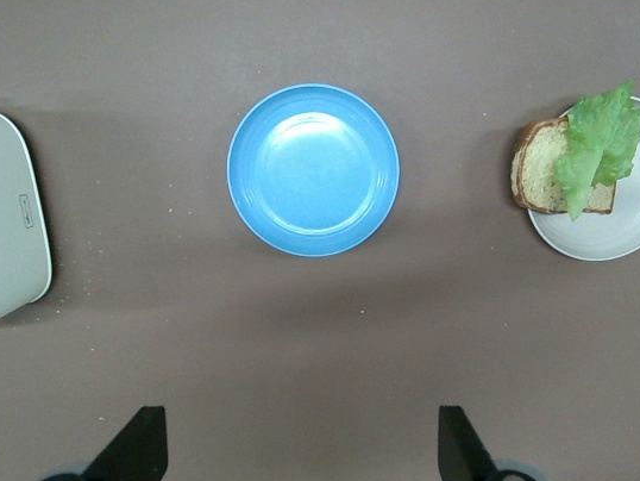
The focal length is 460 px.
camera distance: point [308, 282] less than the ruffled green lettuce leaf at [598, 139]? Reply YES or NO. NO
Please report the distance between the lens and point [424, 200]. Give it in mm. About 566 millimetres
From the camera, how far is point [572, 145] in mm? About 493 millimetres
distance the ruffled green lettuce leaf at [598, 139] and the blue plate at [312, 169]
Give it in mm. About 318 millimetres
